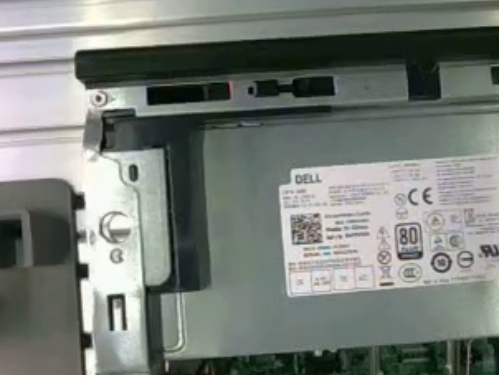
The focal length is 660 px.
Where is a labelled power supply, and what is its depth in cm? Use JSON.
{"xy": [351, 228], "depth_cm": 22.1}
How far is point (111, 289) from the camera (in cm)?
20.4
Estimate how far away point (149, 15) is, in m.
0.378
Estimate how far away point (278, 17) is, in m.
0.380
